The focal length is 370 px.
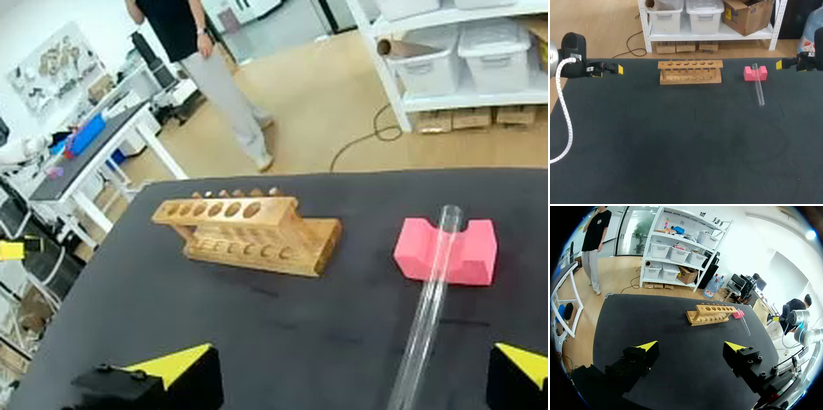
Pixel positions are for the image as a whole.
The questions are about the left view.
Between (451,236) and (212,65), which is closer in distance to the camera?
(451,236)

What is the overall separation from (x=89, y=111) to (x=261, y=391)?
15.391 ft

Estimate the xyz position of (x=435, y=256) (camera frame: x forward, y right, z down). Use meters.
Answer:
(0.280, 0.130, 0.042)

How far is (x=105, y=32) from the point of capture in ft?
14.199

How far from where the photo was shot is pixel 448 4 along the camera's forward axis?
1.192 meters

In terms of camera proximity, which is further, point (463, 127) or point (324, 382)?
point (463, 127)

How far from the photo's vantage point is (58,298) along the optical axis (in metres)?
2.075

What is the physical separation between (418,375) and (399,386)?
1.7 centimetres

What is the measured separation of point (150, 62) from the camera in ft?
12.427

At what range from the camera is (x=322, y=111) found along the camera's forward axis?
7.829ft

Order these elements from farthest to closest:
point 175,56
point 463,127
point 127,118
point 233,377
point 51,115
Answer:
point 51,115 → point 175,56 → point 127,118 → point 463,127 → point 233,377

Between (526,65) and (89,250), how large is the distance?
330.8cm

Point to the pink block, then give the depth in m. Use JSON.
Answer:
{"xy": [476, 257], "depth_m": 0.251}

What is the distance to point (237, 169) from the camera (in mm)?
2420

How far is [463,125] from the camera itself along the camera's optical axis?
59.67 inches

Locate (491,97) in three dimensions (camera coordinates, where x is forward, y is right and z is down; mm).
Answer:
(1339, 892, -475)

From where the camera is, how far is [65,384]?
1.651 ft
